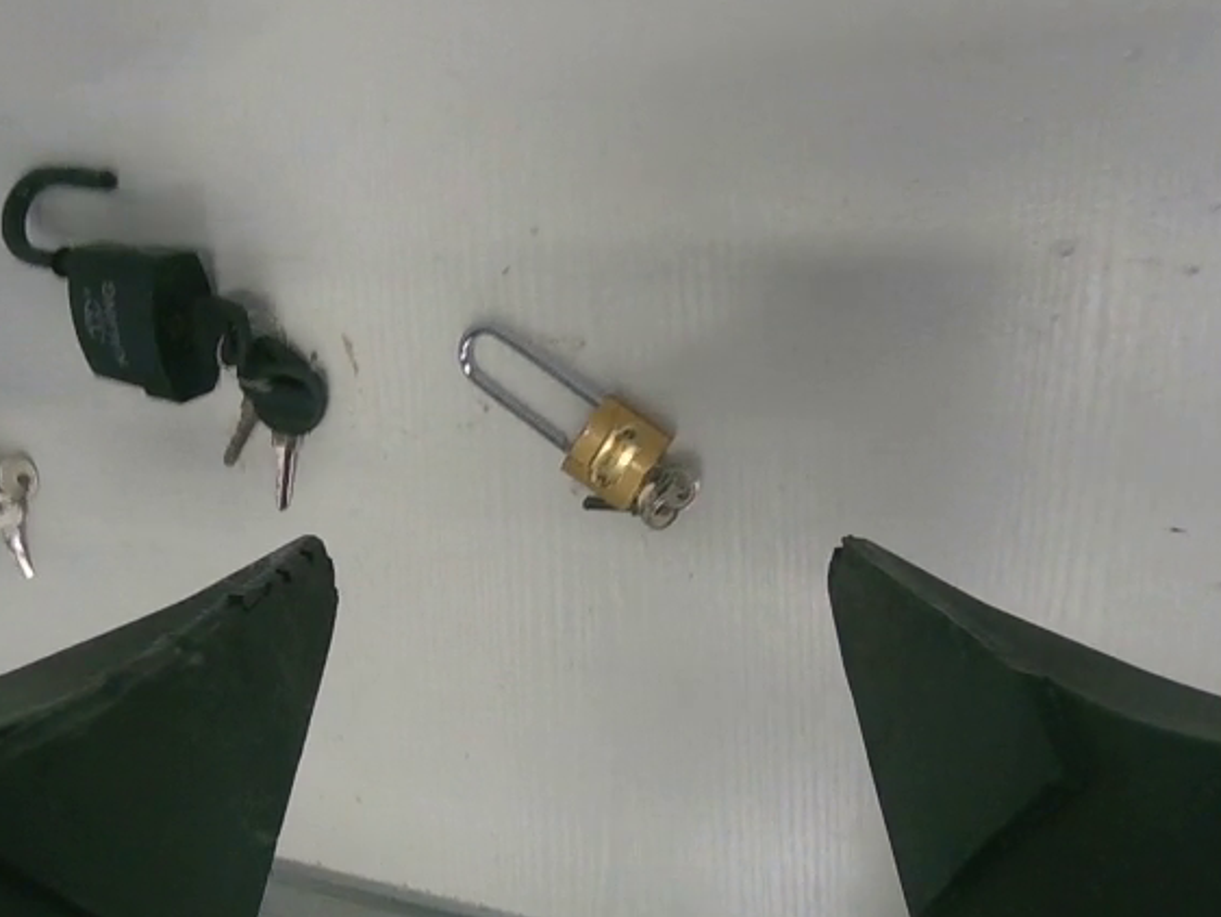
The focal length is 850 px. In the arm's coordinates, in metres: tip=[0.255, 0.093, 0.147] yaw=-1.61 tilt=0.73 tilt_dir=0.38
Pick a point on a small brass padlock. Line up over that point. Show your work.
Small brass padlock: at (615, 457)
Where the gripper would land: (727, 421)
Error right in the image ~ -0.034 m
Error up in the image ~ -0.011 m
Image right, in the arm's axes = (cos(yaw), sin(yaw)) = (cos(-1.61), sin(-1.61)) = (-0.039, -0.999)
Image up, in the arm's axes = (-sin(yaw), cos(yaw)) = (0.999, -0.039)
Move = error right * image right + error up * image up = -0.034 * (-0.039, -0.999) + (-0.011) * (0.999, -0.039) = (-0.010, 0.034) m
New position = tip + move = (0.255, 0.093) + (-0.010, 0.034) = (0.245, 0.127) m
Length of the move = sqrt((-0.010)**2 + 0.034**2) = 0.035 m
Lined up to begin with (within 0.02 m)? 0.035 >= 0.02, so no
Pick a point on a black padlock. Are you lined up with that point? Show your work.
Black padlock: at (150, 322)
Where the gripper would land: (727, 421)
Error right in the image ~ -0.203 m
Error up in the image ~ 0.027 m
Image right, in the arm's axes = (cos(yaw), sin(yaw)) = (cos(-1.61), sin(-1.61)) = (-0.039, -0.999)
Image up, in the arm's axes = (-sin(yaw), cos(yaw)) = (0.999, -0.039)
Move = error right * image right + error up * image up = -0.203 * (-0.039, -0.999) + 0.027 * (0.999, -0.039) = (0.035, 0.202) m
New position = tip + move = (0.255, 0.093) + (0.035, 0.202) = (0.290, 0.295) m
Length of the move = sqrt(0.035**2 + 0.202**2) = 0.205 m
Lined up (within 0.02 m)? 0.205 >= 0.02, so no
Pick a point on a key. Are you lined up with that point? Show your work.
Key: at (287, 392)
Where the gripper would land: (727, 421)
Error right in the image ~ -0.159 m
Error up in the image ~ 0.002 m
Image right, in the arm's axes = (cos(yaw), sin(yaw)) = (cos(-1.61), sin(-1.61)) = (-0.039, -0.999)
Image up, in the arm's axes = (-sin(yaw), cos(yaw)) = (0.999, -0.039)
Move = error right * image right + error up * image up = -0.159 * (-0.039, -0.999) + 0.002 * (0.999, -0.039) = (0.008, 0.159) m
New position = tip + move = (0.255, 0.093) + (0.008, 0.159) = (0.263, 0.252) m
Length of the move = sqrt(0.008**2 + 0.159**2) = 0.159 m
Lined up (within 0.02 m)? 0.159 >= 0.02, so no
